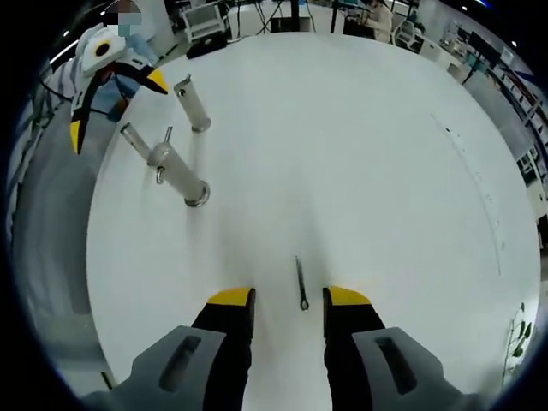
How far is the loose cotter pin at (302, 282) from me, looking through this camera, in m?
0.124
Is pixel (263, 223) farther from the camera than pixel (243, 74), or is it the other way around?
pixel (243, 74)
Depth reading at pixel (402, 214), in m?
0.140
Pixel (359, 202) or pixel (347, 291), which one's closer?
pixel (347, 291)
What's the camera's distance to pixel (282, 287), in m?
0.123
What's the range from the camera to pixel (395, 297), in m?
0.115
